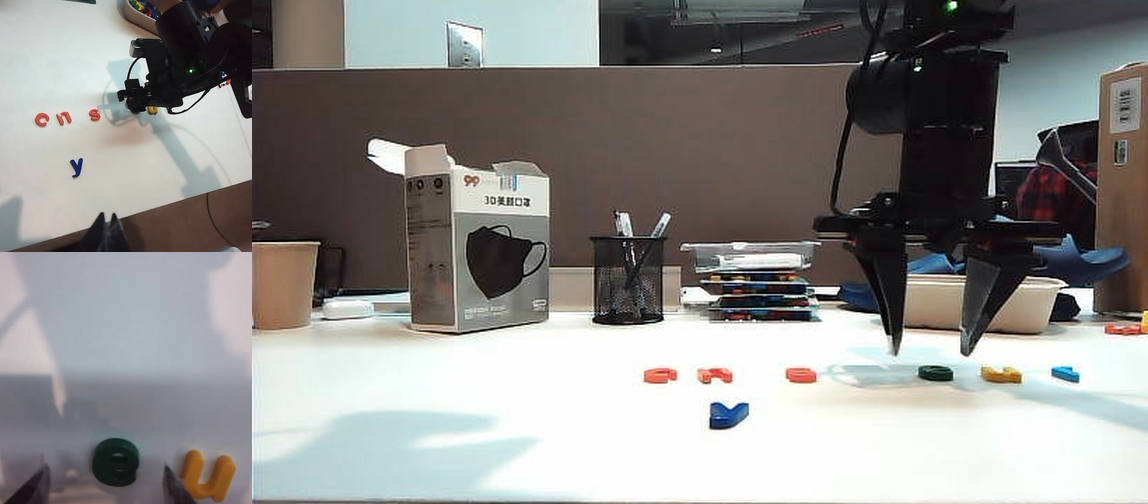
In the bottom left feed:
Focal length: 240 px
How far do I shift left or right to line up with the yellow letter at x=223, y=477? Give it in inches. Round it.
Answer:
right by 2in
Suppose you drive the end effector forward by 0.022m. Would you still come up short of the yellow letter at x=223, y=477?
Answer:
no
